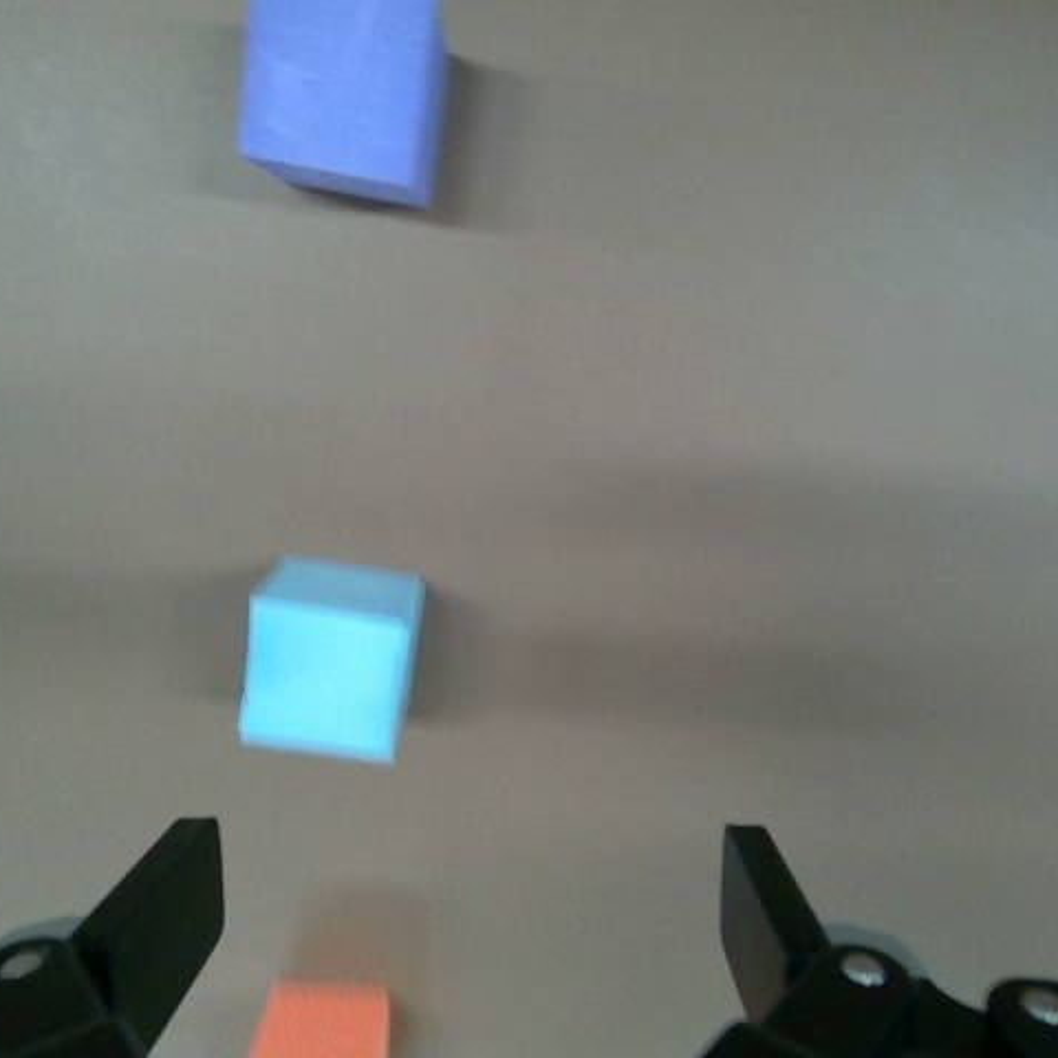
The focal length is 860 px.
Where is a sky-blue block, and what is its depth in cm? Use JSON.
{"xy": [333, 633], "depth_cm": 33.2}
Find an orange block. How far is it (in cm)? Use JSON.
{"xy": [314, 1019], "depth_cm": 42.8}
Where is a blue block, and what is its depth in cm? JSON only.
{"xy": [347, 76], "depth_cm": 27.9}
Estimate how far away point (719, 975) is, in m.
0.451
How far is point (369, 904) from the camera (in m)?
0.432
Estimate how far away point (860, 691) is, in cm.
41.3
